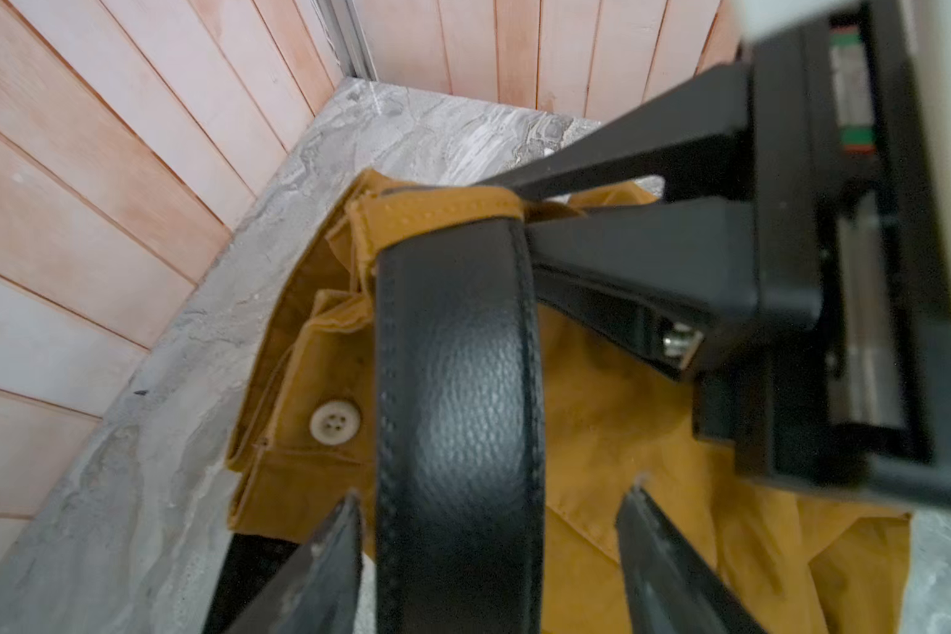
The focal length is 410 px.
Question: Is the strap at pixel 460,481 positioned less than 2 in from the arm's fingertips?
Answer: yes

